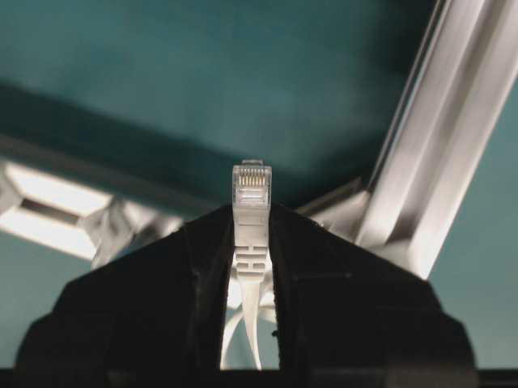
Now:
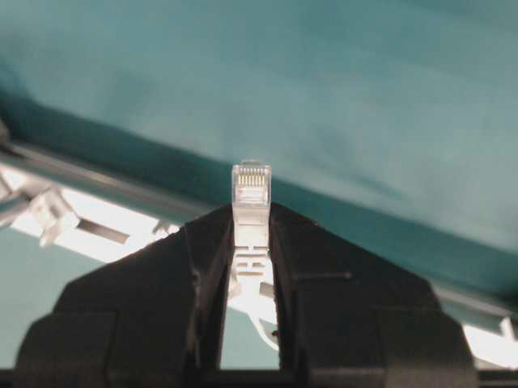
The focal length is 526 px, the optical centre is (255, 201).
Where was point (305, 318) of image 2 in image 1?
on the gripper
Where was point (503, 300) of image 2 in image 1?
hidden
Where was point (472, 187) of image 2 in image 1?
[228, 103]
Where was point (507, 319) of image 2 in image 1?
hidden
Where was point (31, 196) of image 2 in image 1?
out of view
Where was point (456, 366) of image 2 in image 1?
on the gripper
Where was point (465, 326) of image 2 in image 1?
hidden
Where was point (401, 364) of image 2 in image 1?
on the gripper
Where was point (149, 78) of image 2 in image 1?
out of view
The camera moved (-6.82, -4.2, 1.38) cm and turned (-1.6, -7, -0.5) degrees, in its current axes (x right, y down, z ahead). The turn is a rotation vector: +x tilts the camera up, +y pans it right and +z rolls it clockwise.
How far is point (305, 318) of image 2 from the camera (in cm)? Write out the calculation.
Match in image 1: it moves with the camera, so can't triangulate
Depth ≈ 7.8 cm
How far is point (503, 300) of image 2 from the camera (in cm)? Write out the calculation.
Match in image 1: hidden, so can't triangulate
Depth ≈ 21.5 cm
